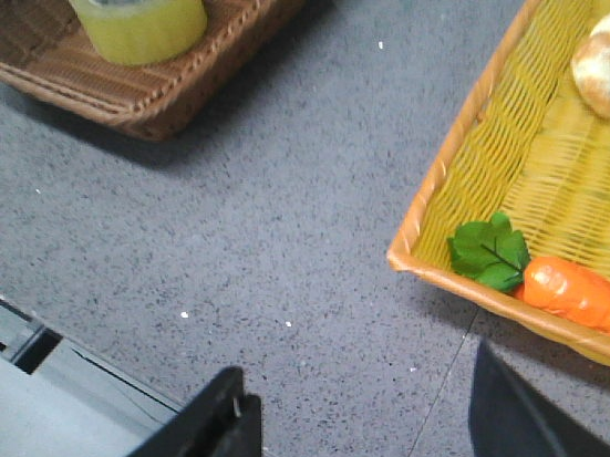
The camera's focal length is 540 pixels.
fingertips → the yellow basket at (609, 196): 352 millimeters
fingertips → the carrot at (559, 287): 237 millimeters
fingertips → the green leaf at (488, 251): 234 millimeters
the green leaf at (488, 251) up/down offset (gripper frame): 46 millimeters down
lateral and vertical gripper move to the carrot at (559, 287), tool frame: 118 millimeters right, 61 millimeters down
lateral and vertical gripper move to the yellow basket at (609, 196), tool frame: 185 millimeters right, 32 millimeters down
